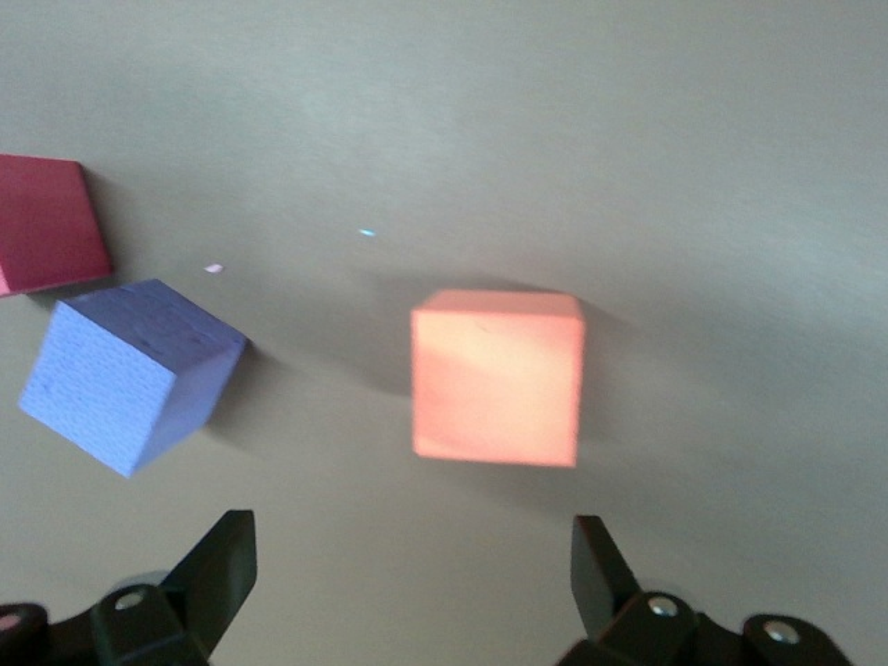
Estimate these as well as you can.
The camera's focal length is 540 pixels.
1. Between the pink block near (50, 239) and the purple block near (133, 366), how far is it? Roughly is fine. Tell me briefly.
I get 0.08 m.
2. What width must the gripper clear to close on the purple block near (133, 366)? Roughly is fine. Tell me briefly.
Just about 0.09 m.
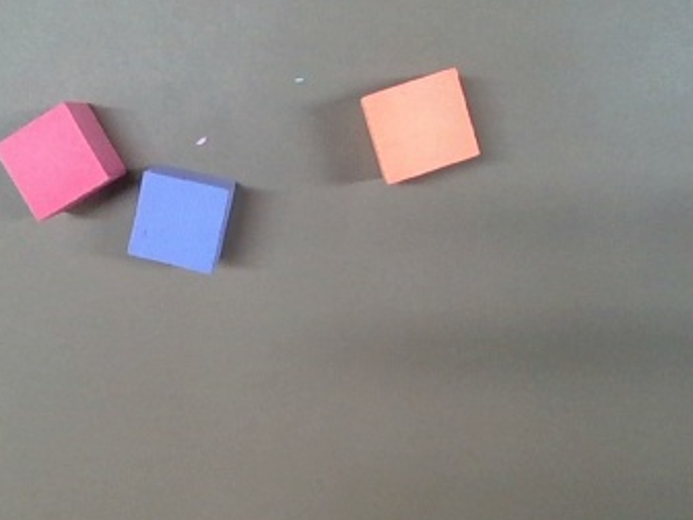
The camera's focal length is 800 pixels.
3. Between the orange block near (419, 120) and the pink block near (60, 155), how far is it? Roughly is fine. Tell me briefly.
I get 0.24 m.
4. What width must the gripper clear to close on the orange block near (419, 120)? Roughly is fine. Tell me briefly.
Just about 0.06 m.
